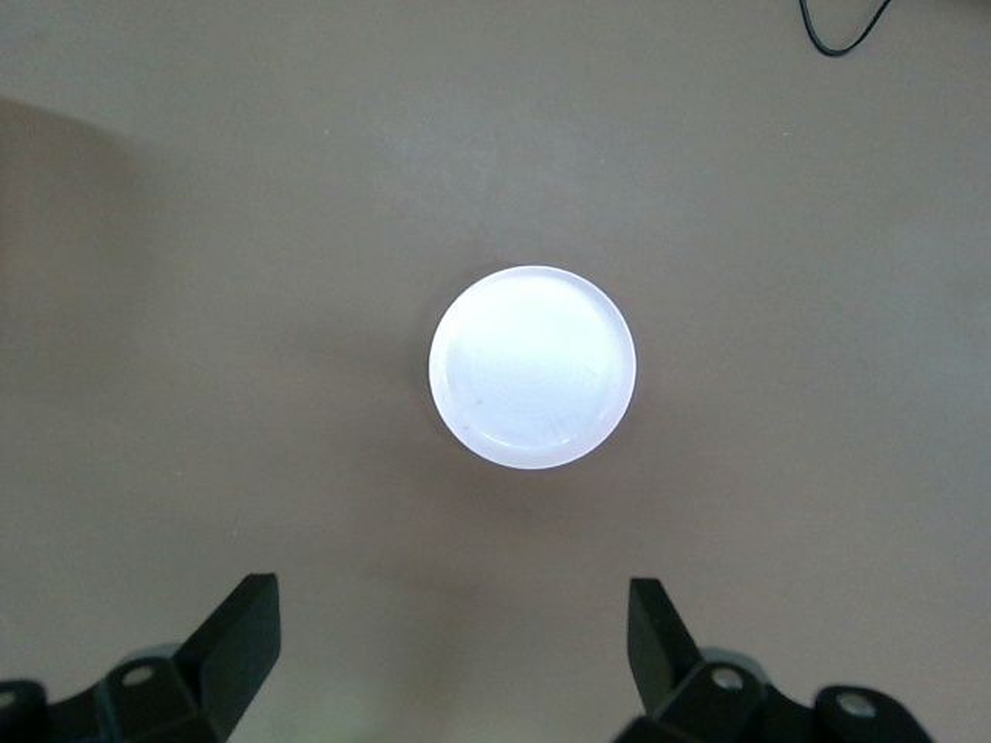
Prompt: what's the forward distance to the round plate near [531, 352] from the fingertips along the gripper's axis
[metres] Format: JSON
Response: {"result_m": 0.392}

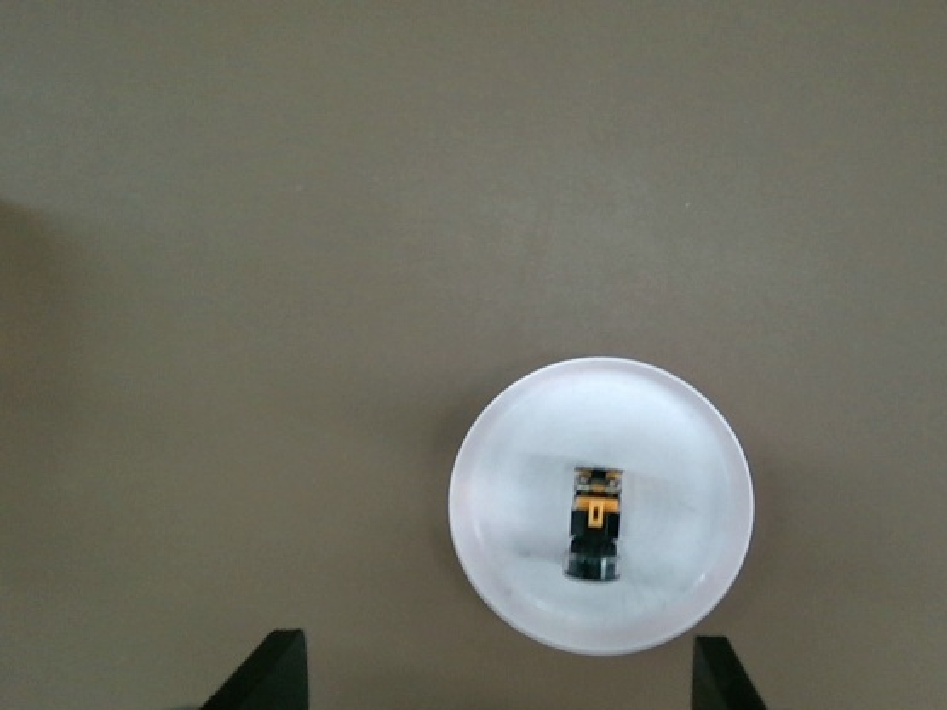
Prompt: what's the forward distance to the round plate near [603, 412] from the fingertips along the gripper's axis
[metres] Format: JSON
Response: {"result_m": 0.248}

